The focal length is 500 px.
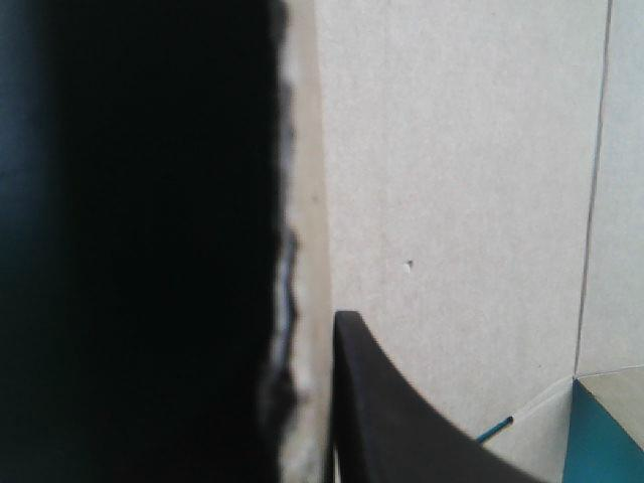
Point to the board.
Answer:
(453, 181)

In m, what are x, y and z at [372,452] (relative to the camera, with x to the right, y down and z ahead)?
(0.007, 0.030, 0.065)

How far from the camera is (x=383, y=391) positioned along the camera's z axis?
81 mm

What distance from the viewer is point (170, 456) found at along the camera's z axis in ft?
0.213

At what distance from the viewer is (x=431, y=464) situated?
0.202 ft

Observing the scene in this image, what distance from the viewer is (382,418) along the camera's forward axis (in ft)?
0.242

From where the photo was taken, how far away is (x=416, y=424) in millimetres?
72

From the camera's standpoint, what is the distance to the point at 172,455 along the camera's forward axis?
0.065 meters

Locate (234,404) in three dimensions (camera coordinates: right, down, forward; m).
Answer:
(-0.013, 0.029, 0.078)

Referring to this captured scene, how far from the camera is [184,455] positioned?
6.4 cm

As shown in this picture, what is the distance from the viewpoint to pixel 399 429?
0.232 ft
